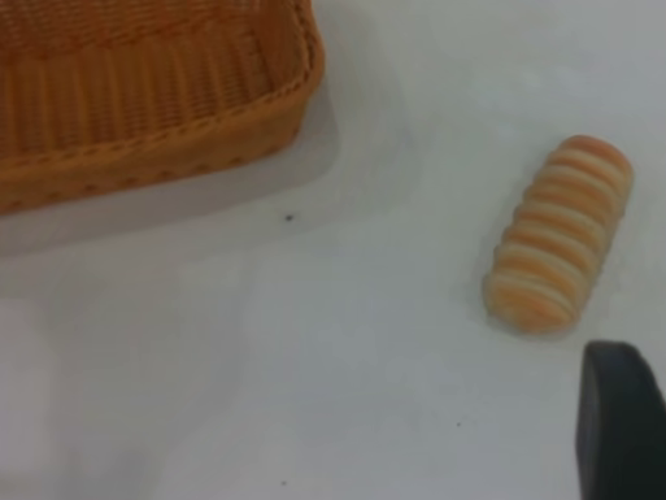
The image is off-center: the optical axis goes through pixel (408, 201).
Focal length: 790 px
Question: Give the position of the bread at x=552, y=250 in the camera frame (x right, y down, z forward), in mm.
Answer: [88, 30, 485]

